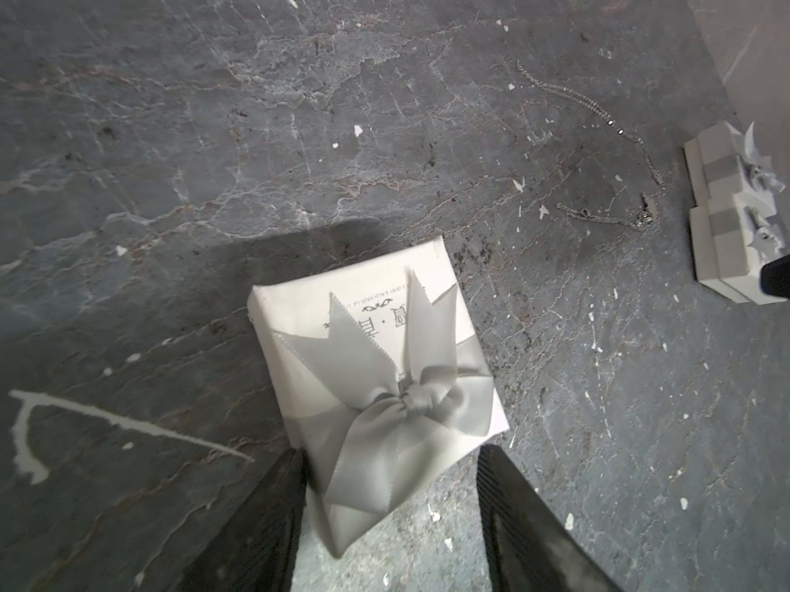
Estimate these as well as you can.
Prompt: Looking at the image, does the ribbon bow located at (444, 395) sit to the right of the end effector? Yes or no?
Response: yes

